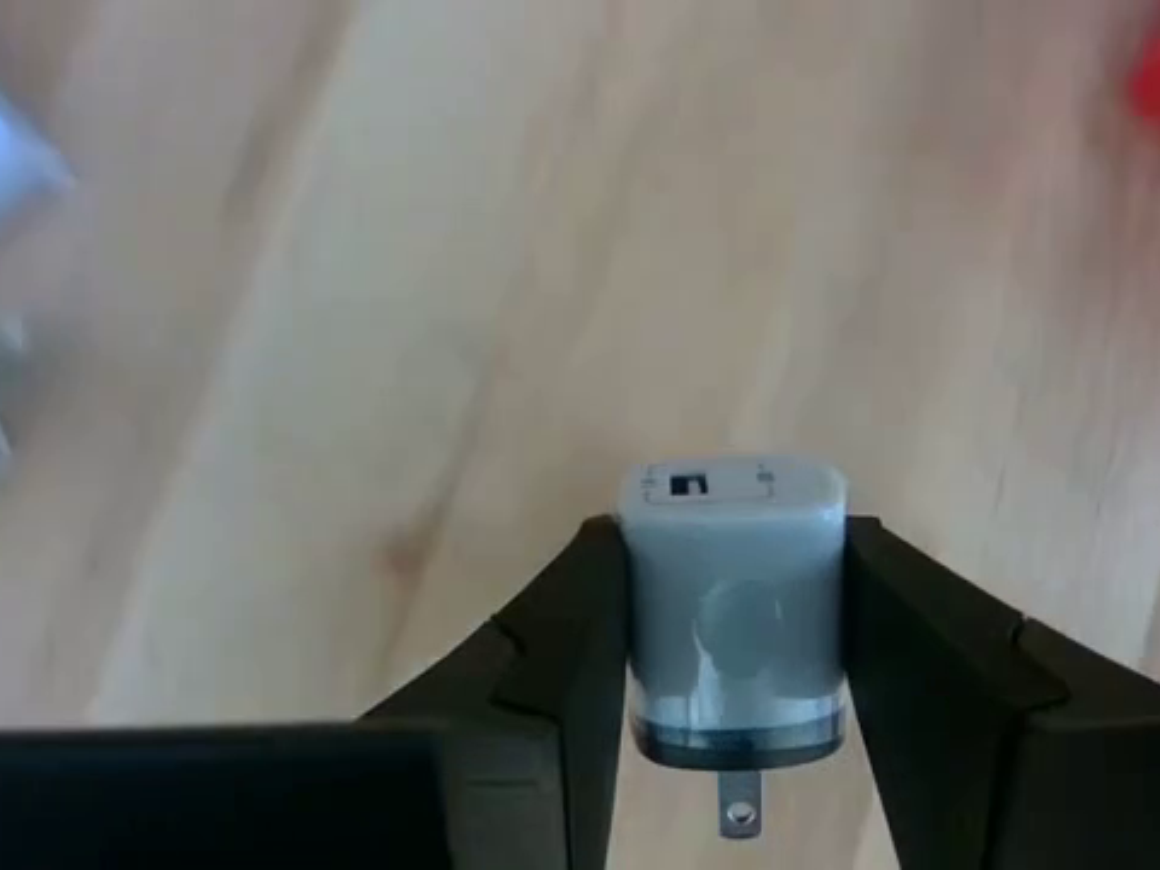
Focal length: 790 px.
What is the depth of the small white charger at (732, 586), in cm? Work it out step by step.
True size ≈ 4.1 cm
Endpoints: (732, 457), (732, 769)
Apparent size = 769 − 457 = 312 px
Depth = focal length × true size ÷ apparent size = 790 × 4.1 ÷ 312 = 10.4 cm
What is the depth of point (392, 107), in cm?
14.6
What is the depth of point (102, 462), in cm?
13.6
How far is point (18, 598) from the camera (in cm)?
13.3
